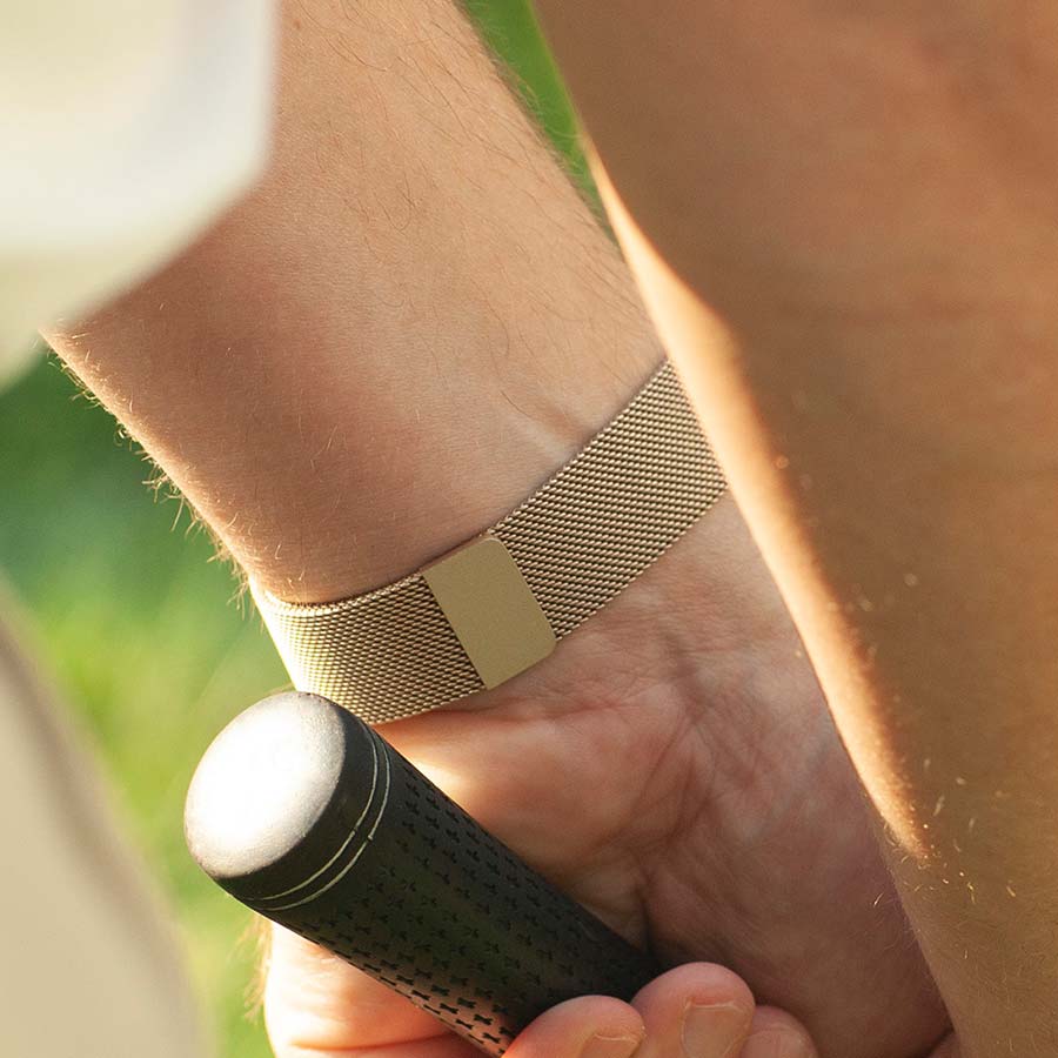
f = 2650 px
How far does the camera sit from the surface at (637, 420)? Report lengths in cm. It's about 39.5 cm away.
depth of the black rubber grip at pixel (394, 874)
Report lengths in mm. 340 mm, roughly.
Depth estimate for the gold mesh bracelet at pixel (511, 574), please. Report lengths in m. About 0.383 m from the camera.
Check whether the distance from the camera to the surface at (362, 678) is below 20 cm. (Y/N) N
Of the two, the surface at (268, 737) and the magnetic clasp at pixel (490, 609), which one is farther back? Probably the magnetic clasp at pixel (490, 609).
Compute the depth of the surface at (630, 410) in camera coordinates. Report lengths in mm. Looks like 394 mm.
